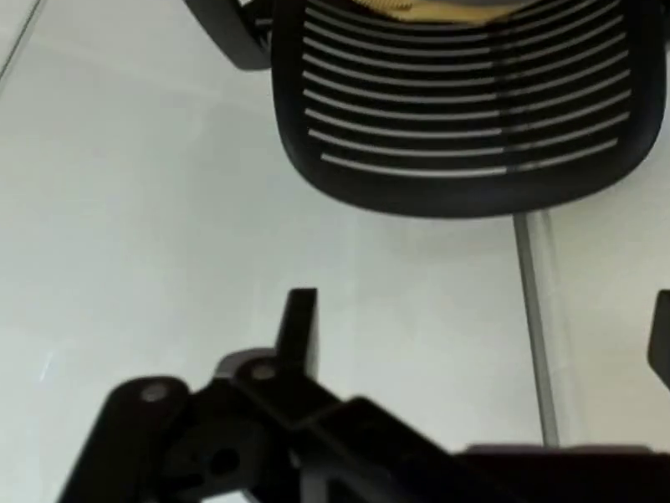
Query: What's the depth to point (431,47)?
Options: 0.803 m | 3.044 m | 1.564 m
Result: 0.803 m
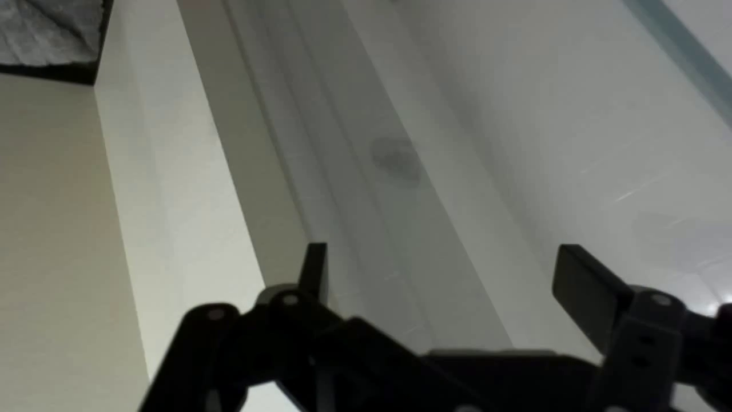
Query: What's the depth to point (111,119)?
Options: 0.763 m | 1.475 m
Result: 1.475 m
